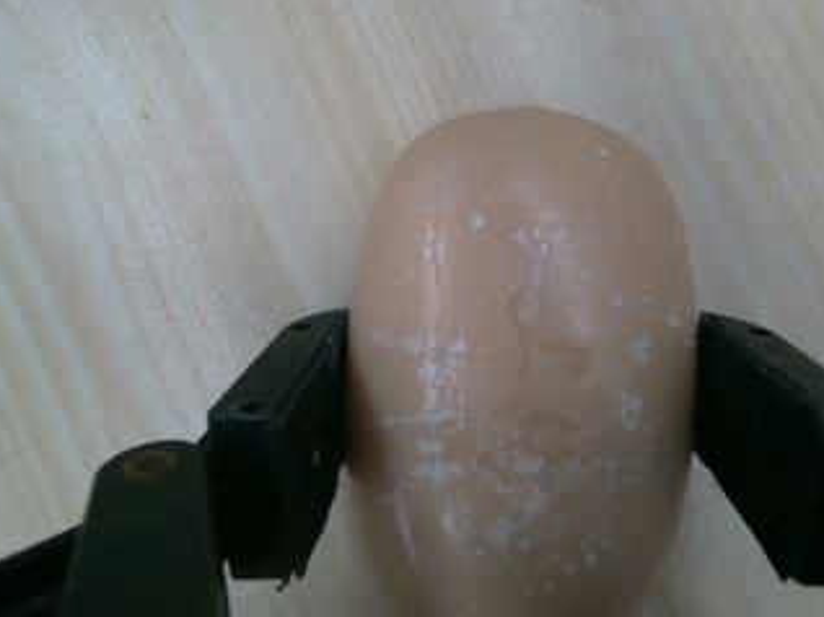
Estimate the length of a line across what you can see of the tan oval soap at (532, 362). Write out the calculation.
True span: about 4.9 cm
Edges: (351, 362), (693, 362)
Span in pixels = 693 - 351 = 342 px
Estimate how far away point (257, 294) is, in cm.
10.8
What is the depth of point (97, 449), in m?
0.10
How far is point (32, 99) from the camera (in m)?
0.10
